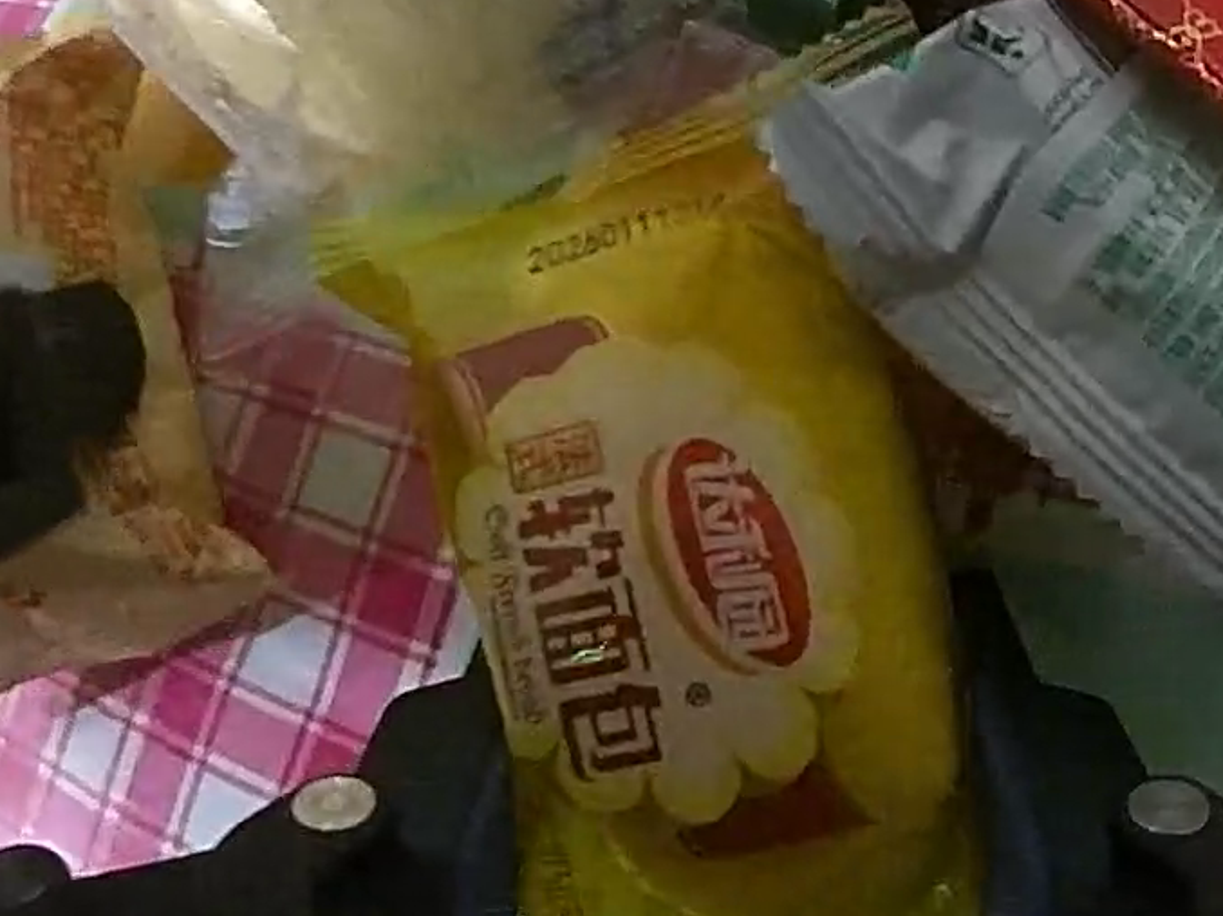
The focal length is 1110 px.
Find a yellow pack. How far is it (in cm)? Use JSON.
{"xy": [680, 485], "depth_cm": 9.4}
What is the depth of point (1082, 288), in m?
0.10
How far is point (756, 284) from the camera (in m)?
0.10
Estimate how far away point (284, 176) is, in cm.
12.5
